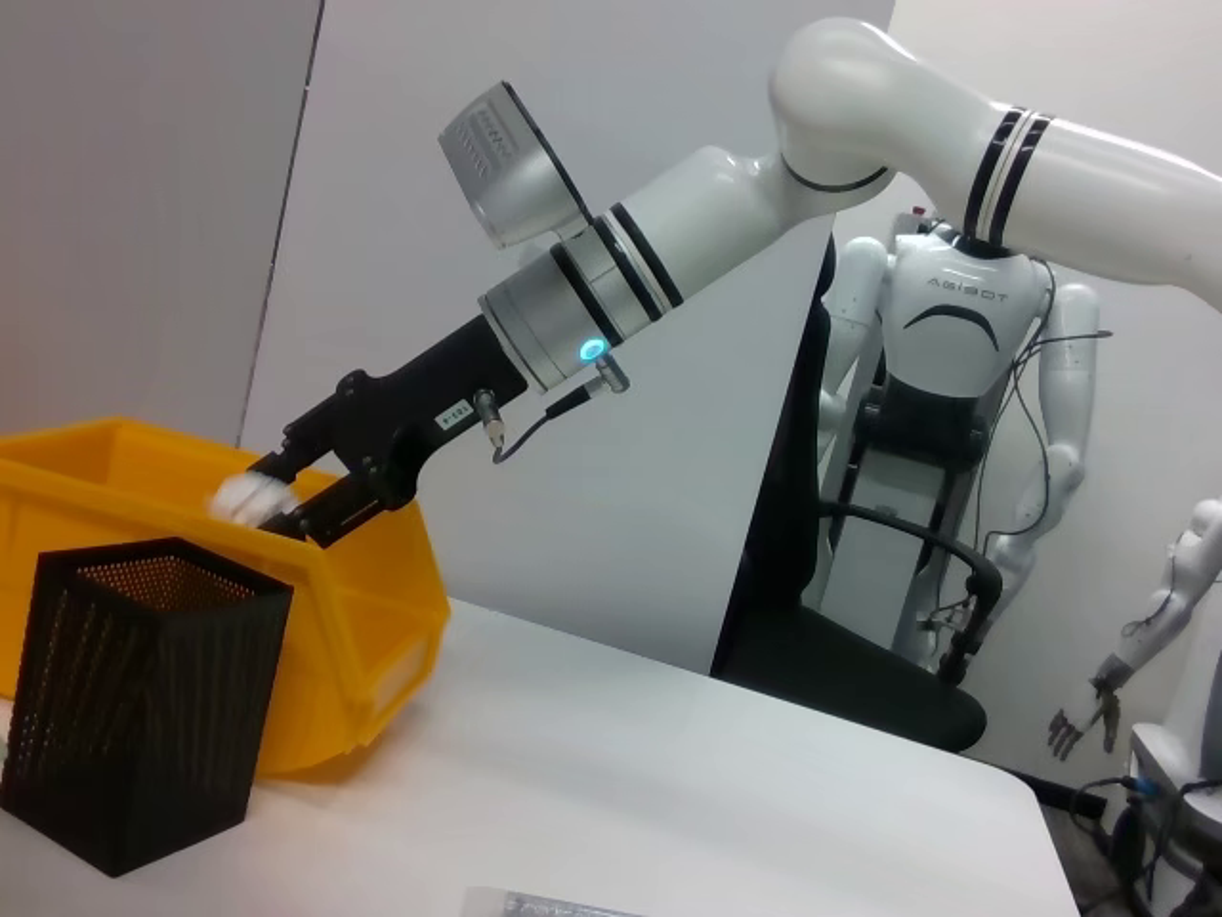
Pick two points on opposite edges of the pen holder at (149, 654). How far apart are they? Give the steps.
True size ≈ 14.3 cm
Opposite edges: (103, 871), (173, 539)
Size in pixels = √((173 − 103)² + (871 − 539)²) = 339 px
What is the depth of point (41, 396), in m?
0.815
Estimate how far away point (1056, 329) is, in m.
2.292
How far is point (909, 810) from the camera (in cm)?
70.0
